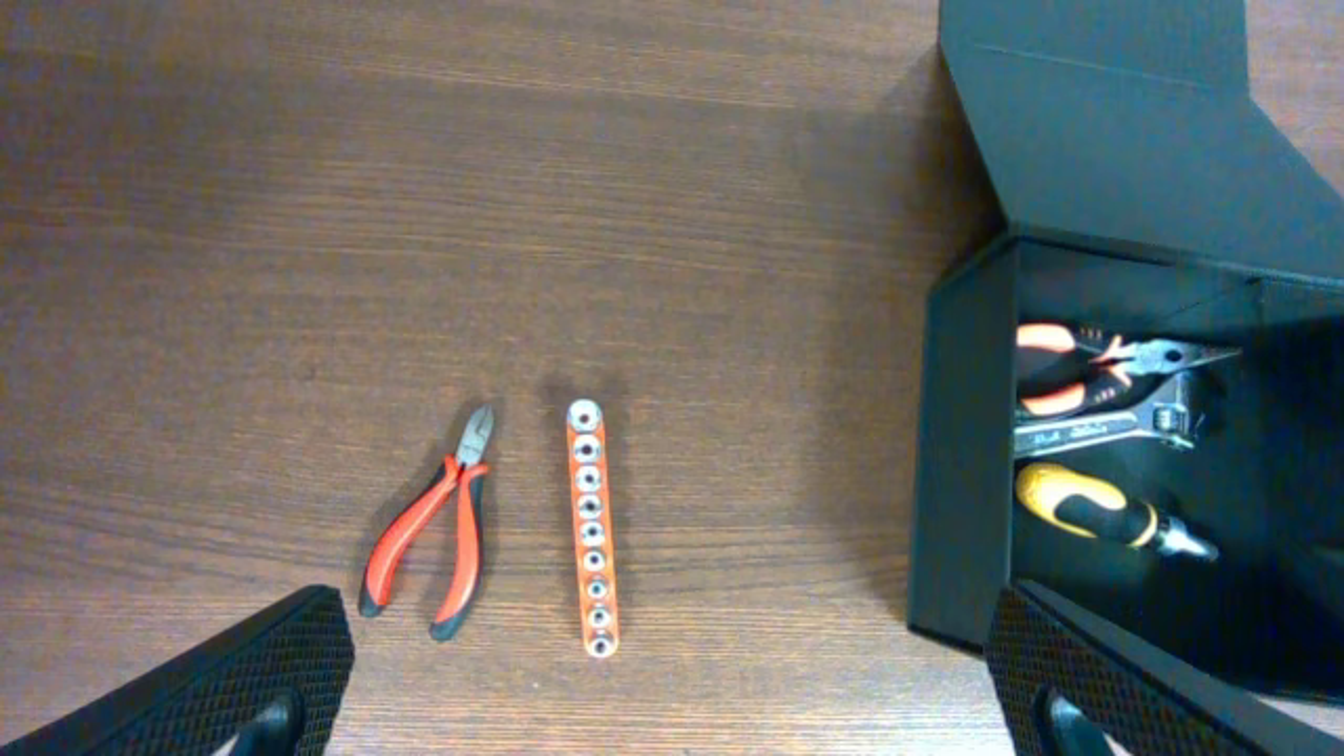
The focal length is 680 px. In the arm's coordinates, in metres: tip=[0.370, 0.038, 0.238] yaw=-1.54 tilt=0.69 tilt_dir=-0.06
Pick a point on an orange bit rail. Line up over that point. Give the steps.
Orange bit rail: at (593, 532)
Spot straight below the gripper: (635, 563)
Gap right in the picture ≈ -0.021 m
Gap up in the picture ≈ 0.016 m
Picture right, in the arm's axes = (cos(yaw), sin(yaw)) = (cos(-1.54), sin(-1.54)) = (0.031, -1.000)
Picture up, in the arm's axes = (-sin(yaw), cos(yaw)) = (1.000, 0.031)
Move = gap right × picture right + gap up × picture up = -0.021 × (0.031, -1.000) + 0.016 × (1.000, 0.031) = (0.015, 0.021) m
Target = tip + move = (0.370, 0.038) + (0.015, 0.021) = (0.385, 0.059) m
Length of the move = √(0.015² + 0.021²) = 0.026 m
Lined up to begin with (within 0.02 m)? 0.026 ≥ 0.02, so no
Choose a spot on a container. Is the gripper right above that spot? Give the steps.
Container: at (956, 463)
Spot straight below the gripper: (635, 563)
Gap right in the picture ≈ 0.151 m
Gap up in the picture ≈ 0.048 m
Picture right, in the arm's axes = (cos(yaw), sin(yaw)) = (cos(-1.54), sin(-1.54)) = (0.031, -1.000)
Picture up, in the arm's axes = (-sin(yaw), cos(yaw)) = (1.000, 0.031)
Move = gap right × picture right + gap up × picture up = 0.151 × (0.031, -1.000) + 0.048 × (1.000, 0.031) = (0.053, -0.150) m
Target = tip + move = (0.370, 0.038) + (0.053, -0.150) = (0.423, -0.112) m
Length of the move = √(0.053² + (-0.150)²) = 0.159 m
Lined up (within 0.02 m)? 0.159 ≥ 0.02, so no
